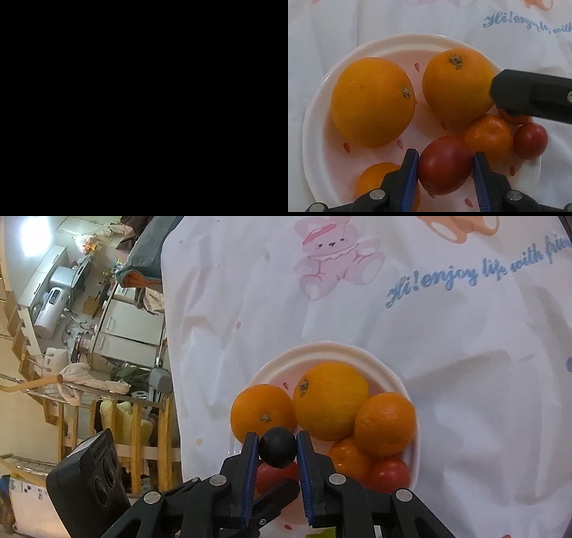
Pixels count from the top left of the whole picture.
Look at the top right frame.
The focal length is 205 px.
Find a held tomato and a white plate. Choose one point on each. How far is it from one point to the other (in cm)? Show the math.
Held tomato: at (445, 165), depth ≈ 10.6 cm
White plate: at (317, 124), depth ≈ 12.8 cm
Gap in the image plane ≈ 9.4 cm
Depth gap = 12.8 - 10.6 = 2.2 cm
Distance = √(gap in the image plane² + depth gap²) = √(9.4² + 2.2²) = 9.7 cm
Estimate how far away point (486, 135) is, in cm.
15.5
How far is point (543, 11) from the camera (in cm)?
27.6
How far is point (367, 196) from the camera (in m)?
0.075
